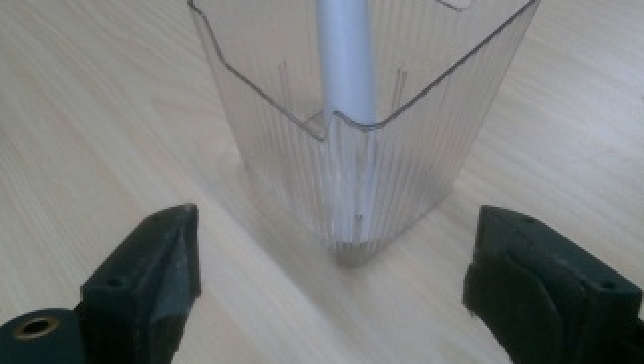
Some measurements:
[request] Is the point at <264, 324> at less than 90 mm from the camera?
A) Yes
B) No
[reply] B
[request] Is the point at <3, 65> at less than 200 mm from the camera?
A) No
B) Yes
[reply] A
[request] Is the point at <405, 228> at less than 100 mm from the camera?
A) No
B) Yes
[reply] A
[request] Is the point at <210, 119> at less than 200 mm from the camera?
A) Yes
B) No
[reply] B
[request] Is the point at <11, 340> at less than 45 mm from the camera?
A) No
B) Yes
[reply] A
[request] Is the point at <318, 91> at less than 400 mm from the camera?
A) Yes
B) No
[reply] A
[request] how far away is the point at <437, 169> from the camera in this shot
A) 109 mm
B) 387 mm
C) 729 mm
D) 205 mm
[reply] D
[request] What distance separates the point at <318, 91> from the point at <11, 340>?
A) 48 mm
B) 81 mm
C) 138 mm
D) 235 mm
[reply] D
